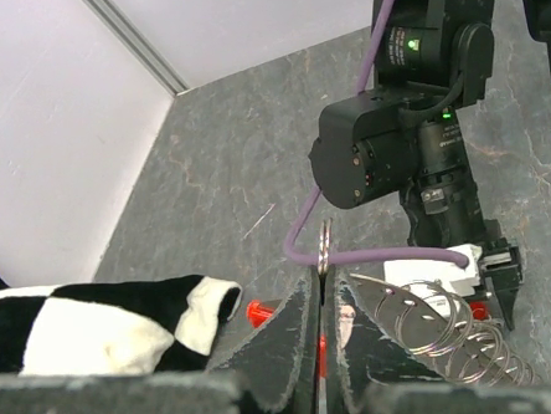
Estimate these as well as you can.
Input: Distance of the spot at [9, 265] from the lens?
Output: The spot at [9, 265] sits about 81.7 centimeters away.
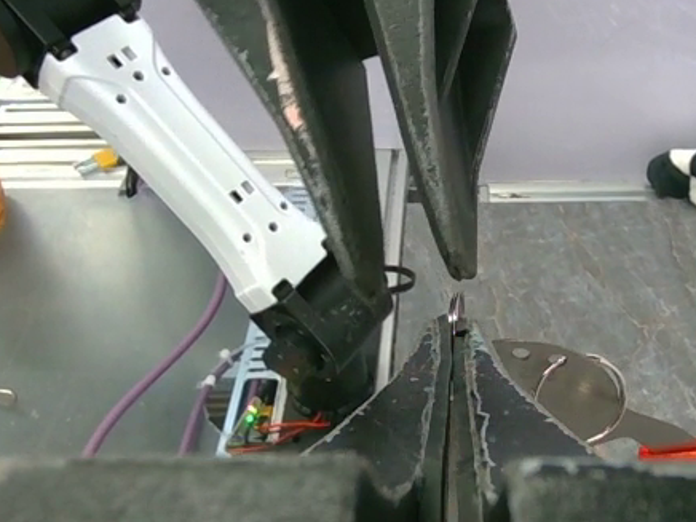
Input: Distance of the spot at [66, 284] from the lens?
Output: The spot at [66, 284] sits about 69.9 centimeters away.
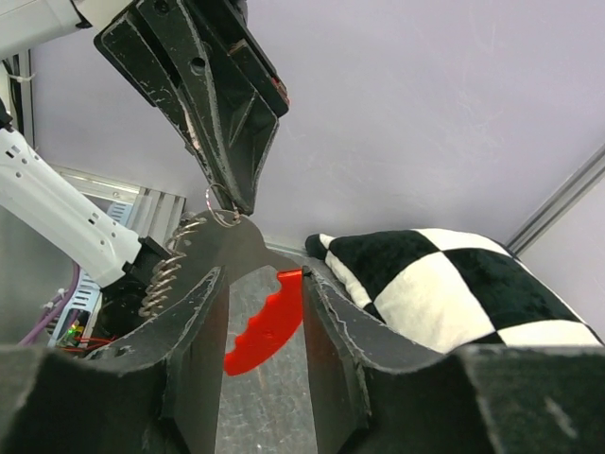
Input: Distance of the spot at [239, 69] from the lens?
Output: The spot at [239, 69] sits about 23.3 centimeters away.
